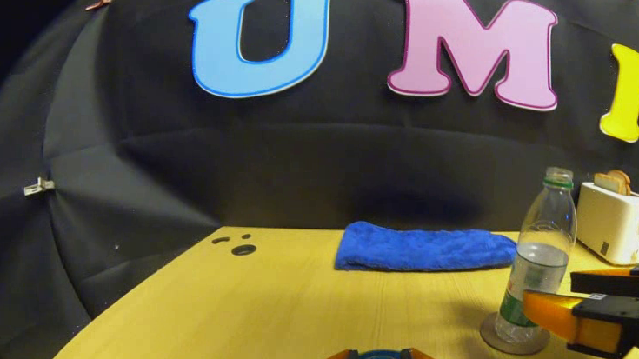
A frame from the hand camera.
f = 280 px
1. How far is the surface at [194, 88] from where the picture was taken?
A. 57.4 cm
B. 101.9 cm
A
2. How far away does the surface at [194, 109] sit from the point where this was shot?
A. 89.8 cm
B. 26.6 cm
C. 59.8 cm
D. 39.9 cm
C
3. What's the as-the-crow-flies distance from the surface at [571, 98] to the surface at [514, 245]?
A. 40.5 cm
B. 76.2 cm
A
4. Guess how far the surface at [514, 245] is from the lens.
A. 62.7 cm
B. 41.6 cm
C. 94.6 cm
B
